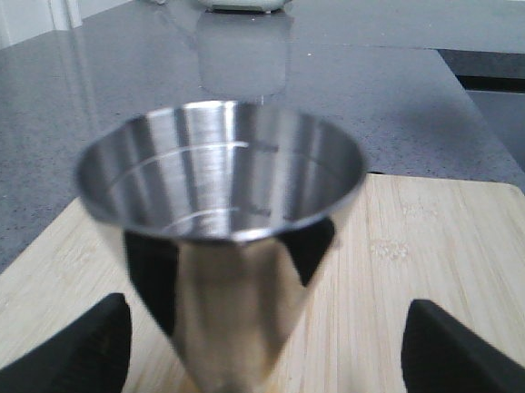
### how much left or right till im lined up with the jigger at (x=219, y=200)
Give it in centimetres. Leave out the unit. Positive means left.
+1.1

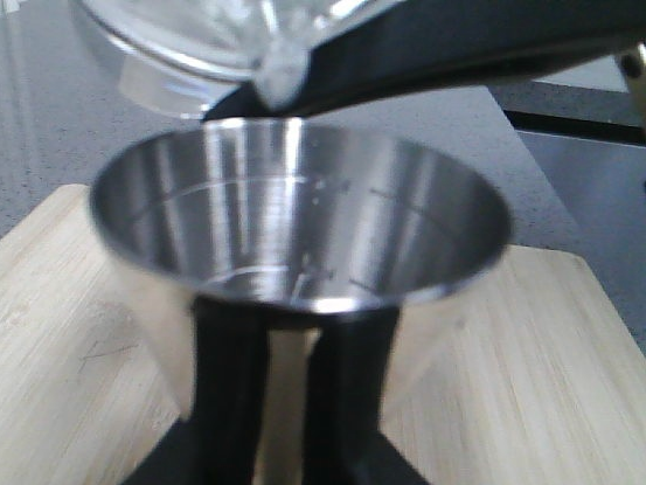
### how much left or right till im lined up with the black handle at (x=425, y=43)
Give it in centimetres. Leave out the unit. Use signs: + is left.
-2.2

